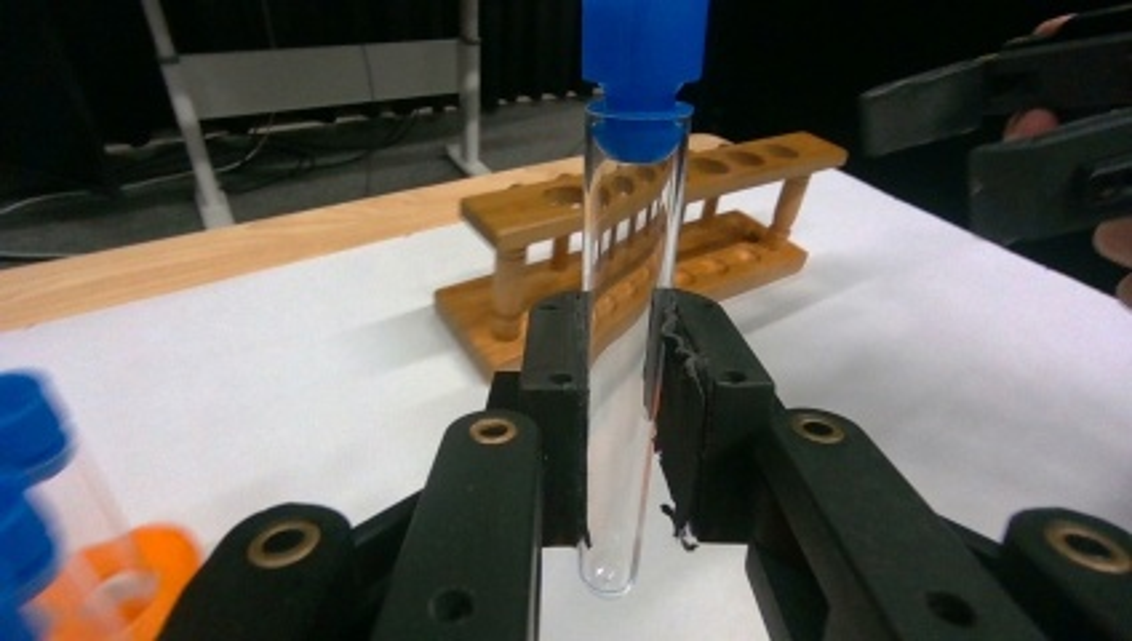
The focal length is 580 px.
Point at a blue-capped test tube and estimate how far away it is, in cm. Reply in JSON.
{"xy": [642, 33], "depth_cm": 6.1}
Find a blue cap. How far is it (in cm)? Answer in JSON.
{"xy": [33, 434], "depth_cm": 11.1}
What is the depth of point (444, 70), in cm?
171.2
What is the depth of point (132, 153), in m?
1.774
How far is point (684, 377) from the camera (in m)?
0.080
